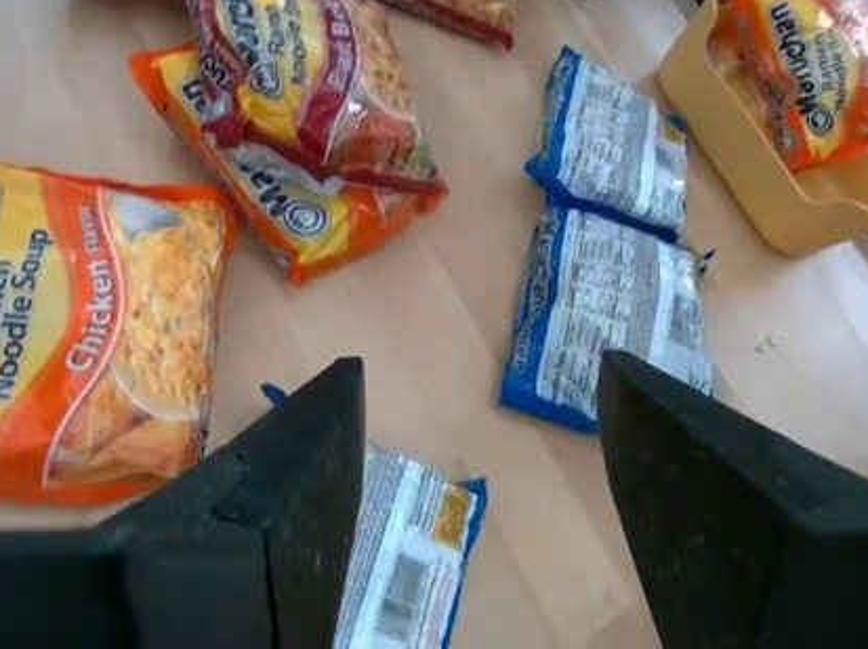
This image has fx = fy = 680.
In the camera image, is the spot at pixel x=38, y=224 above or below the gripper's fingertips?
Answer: above
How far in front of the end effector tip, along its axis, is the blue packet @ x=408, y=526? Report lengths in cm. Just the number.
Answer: 12.5
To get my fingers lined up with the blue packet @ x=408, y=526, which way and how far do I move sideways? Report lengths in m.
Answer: left 0.014
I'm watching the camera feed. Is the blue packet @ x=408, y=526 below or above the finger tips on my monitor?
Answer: below
